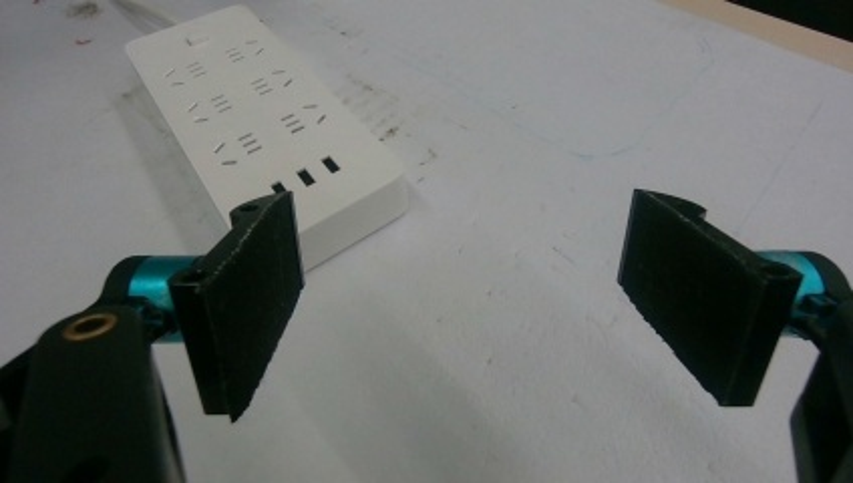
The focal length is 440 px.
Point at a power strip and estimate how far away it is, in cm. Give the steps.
Position in the image: (270, 135)
Endpoints: (195, 171), (328, 91)
Size in pixels = √((328 − 195)² + (171 − 91)²) = 155 px
Actual size ≈ 8.6 cm
Distance from the camera = focal length × actual size ÷ size in pixels = 440 × 8.6 ÷ 155 = 24.4 cm
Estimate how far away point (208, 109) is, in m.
0.25
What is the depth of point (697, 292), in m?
0.08
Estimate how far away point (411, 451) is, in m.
0.17
